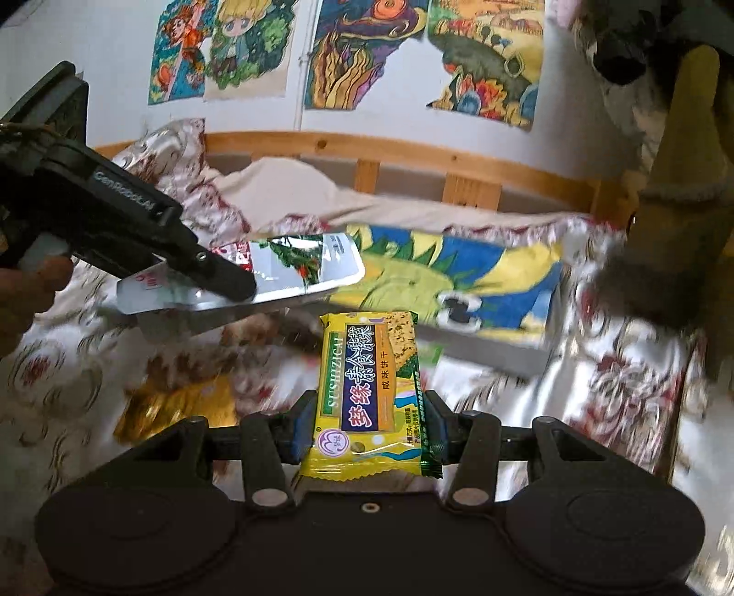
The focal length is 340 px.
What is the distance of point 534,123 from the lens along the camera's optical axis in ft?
1.97

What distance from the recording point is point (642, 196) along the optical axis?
0.900 feet

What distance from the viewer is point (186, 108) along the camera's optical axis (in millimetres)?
732

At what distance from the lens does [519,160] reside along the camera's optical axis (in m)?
0.65

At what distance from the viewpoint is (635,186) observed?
495 mm

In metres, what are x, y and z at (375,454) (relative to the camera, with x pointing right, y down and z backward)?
(0.001, 0.050, -0.118)

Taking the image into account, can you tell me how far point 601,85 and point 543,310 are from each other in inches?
20.91

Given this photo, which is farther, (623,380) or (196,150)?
(196,150)

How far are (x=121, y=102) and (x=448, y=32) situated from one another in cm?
102.9

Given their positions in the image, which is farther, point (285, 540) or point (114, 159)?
point (114, 159)

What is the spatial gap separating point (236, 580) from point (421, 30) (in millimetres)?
855

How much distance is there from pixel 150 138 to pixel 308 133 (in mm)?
352

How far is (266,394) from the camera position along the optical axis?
273mm

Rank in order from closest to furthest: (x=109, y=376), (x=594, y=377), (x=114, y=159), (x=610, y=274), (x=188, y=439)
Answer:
1. (x=188, y=439)
2. (x=109, y=376)
3. (x=594, y=377)
4. (x=610, y=274)
5. (x=114, y=159)

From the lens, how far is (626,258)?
0.29m

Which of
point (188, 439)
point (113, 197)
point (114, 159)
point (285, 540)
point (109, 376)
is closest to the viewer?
point (285, 540)

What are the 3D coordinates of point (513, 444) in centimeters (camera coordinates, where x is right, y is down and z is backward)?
(4.0, 3.6, -8.6)

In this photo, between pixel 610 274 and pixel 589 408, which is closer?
pixel 589 408

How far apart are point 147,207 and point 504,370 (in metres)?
0.29

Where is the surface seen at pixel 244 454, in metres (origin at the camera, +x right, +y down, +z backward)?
(-0.029, 0.031, -0.070)

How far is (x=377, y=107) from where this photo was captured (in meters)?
0.66

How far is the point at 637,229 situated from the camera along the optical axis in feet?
0.93

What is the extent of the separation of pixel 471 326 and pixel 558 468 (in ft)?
1.00
